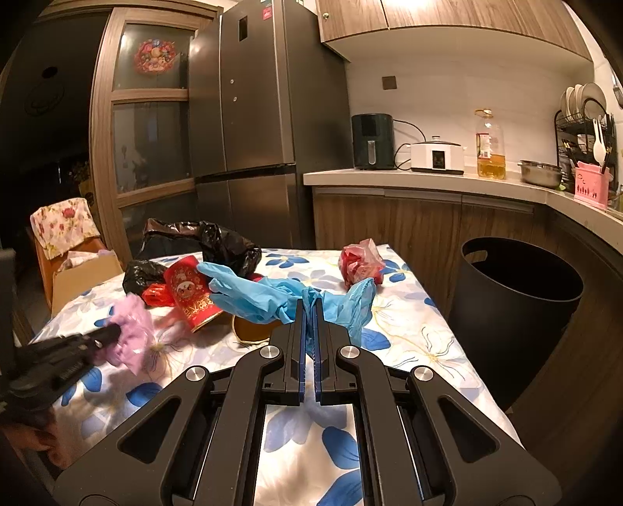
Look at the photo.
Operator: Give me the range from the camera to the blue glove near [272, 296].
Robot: 14.3cm.
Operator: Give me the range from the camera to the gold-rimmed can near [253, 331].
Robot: 26.4cm.
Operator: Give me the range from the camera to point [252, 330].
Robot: 26.5cm.
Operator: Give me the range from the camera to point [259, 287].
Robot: 14.7cm.
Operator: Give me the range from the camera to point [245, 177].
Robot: 100.9cm.
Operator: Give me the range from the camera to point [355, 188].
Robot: 88.9cm.
